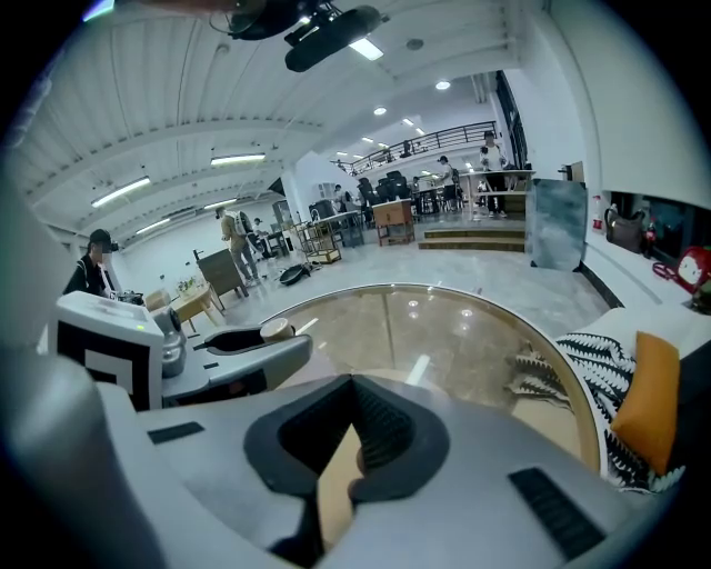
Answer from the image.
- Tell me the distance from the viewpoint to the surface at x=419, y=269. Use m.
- The surface at x=419, y=269 sits about 1.64 m away.
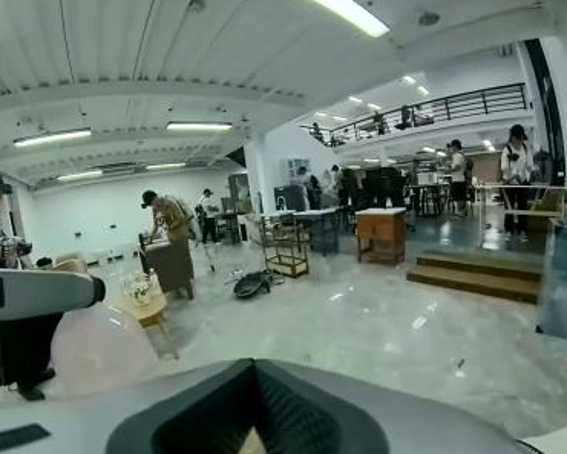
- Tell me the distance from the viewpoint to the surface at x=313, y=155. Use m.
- The surface at x=313, y=155 sits about 5.71 m away.
